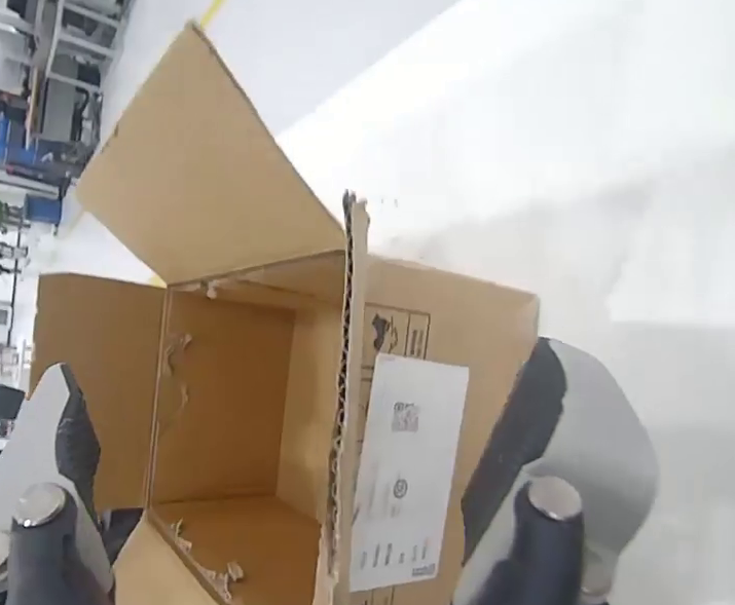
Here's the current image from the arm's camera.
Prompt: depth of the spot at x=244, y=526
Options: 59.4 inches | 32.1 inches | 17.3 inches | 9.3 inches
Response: 17.3 inches

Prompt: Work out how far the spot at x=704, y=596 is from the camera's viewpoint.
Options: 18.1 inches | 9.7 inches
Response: 9.7 inches

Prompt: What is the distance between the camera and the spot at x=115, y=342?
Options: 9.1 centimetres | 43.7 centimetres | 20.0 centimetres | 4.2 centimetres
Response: 43.7 centimetres

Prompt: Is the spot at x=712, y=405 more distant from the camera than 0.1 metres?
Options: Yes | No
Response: Yes

